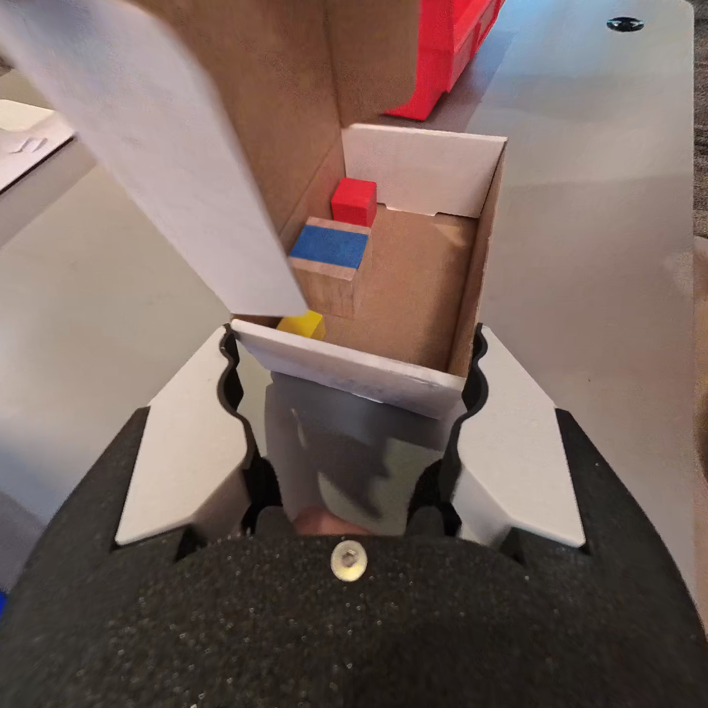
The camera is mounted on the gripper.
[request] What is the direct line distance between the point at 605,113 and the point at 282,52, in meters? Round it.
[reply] 0.29 meters.
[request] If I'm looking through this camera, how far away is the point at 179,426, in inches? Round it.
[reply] 3 inches.
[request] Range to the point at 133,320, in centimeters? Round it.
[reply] 20 centimeters.
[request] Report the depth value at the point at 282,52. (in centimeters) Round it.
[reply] 13 centimeters.
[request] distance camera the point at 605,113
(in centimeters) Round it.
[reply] 26 centimeters.
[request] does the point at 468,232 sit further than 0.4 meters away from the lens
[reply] No.
